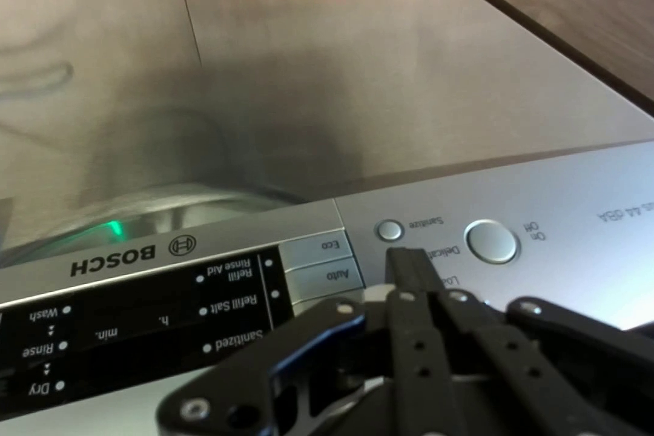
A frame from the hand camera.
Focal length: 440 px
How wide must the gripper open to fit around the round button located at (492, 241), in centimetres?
It's about 2.2 centimetres across.
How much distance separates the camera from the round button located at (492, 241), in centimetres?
That's 19.1 centimetres.
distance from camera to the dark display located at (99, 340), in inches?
6.6 inches from the camera.
